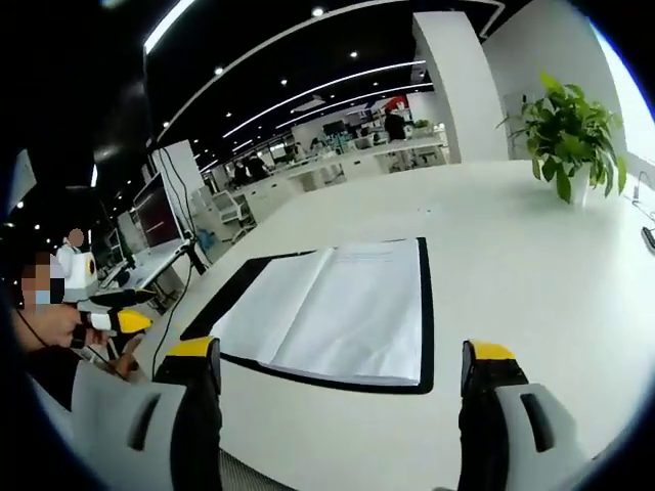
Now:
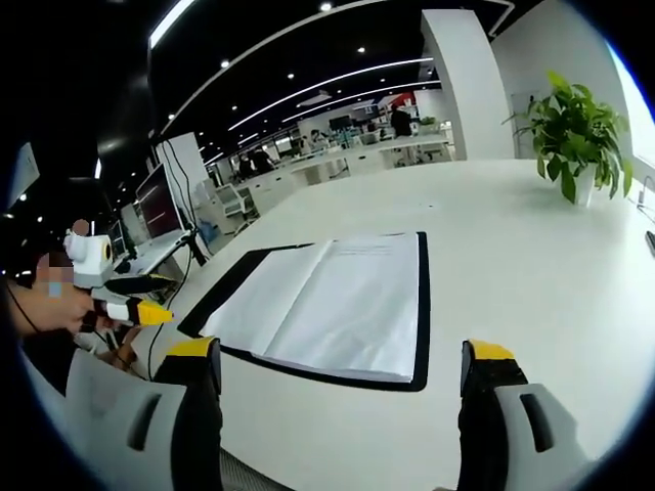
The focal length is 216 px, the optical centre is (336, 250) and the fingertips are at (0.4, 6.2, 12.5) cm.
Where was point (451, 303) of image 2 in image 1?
[453, 307]
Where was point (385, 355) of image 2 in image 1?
[392, 360]
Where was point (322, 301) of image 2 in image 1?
[327, 308]
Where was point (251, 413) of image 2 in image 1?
[260, 421]
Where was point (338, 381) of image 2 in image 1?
[345, 386]
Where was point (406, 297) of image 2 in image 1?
[409, 302]
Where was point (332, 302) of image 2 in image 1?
[336, 309]
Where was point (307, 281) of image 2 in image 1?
[310, 289]
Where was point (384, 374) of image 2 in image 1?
[392, 379]
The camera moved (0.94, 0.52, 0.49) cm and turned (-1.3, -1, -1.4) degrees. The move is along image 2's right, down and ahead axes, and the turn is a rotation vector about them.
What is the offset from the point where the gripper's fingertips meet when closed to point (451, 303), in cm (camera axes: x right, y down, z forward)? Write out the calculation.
In image 1: (453, 307)
Lens distortion: too large to triangulate
Depth by eye ≈ 24.7 cm
Right of the camera ≈ 15.1 cm
Down from the camera ≈ 6.9 cm
Offset = (right, down, depth) − fingertips = (15.1, 6.9, 24.7) − (0.4, 6.2, 12.5) = (14.7, 0.7, 12.2) cm
If I closed now, would that point be between the fingertips? no
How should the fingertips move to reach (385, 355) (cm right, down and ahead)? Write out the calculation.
In image 1: (392, 360)
Lens distortion: too large to triangulate
Depth by eye ≈ 19.7 cm
Right of the camera ≈ 5.0 cm
Down from the camera ≈ 10.8 cm
Offset = (right, down, depth) − fingertips = (5.0, 10.8, 19.7) − (0.4, 6.2, 12.5) = (4.6, 4.6, 7.2) cm
If I closed now, would that point be between the fingertips? no
